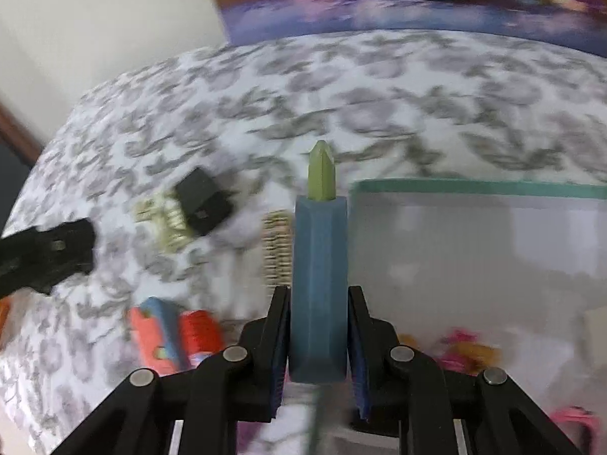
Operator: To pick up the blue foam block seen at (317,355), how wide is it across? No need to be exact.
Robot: Looks like 2 cm.
